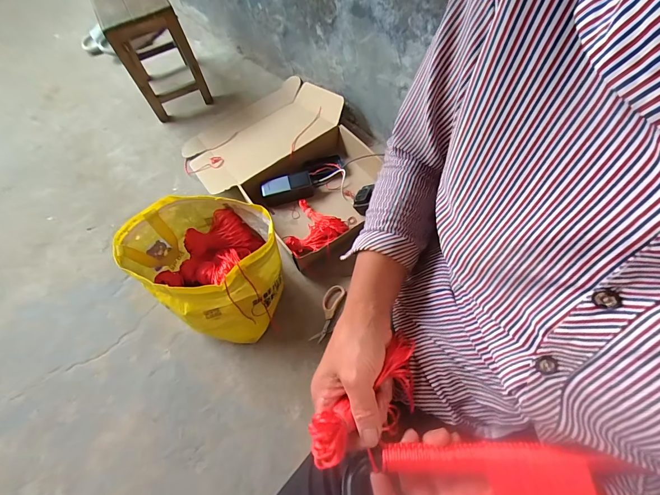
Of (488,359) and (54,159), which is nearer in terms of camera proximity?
(488,359)

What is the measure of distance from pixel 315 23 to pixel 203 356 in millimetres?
794

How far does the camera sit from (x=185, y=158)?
100.2cm

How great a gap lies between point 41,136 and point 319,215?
3.182 ft

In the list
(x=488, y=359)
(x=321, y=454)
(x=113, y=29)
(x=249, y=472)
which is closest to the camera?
(x=321, y=454)

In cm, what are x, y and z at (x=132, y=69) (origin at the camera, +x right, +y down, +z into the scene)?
(-53.4, -48.2, 93.3)

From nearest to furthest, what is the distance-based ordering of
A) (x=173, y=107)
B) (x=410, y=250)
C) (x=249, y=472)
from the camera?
(x=410, y=250) → (x=249, y=472) → (x=173, y=107)

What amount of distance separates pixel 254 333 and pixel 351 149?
52.5 centimetres

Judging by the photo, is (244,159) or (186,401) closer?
(186,401)

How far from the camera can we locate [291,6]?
0.820 meters

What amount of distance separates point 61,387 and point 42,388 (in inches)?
1.64

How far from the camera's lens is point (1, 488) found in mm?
656

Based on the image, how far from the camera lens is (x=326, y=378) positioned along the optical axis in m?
0.318

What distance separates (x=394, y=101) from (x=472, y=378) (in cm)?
67.4

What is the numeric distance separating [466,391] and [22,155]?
4.557ft

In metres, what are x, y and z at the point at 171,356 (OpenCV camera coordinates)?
(-0.341, 0.235, 0.741)

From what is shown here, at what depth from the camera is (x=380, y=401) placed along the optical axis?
12.58 inches

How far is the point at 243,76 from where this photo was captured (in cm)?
106.9

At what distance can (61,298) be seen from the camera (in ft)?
2.736

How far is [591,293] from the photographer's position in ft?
0.738

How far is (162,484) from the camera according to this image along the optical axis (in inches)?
25.29

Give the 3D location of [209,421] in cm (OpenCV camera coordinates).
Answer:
(-24.0, 34.5, 68.5)

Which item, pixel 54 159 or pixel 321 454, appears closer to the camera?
pixel 321 454
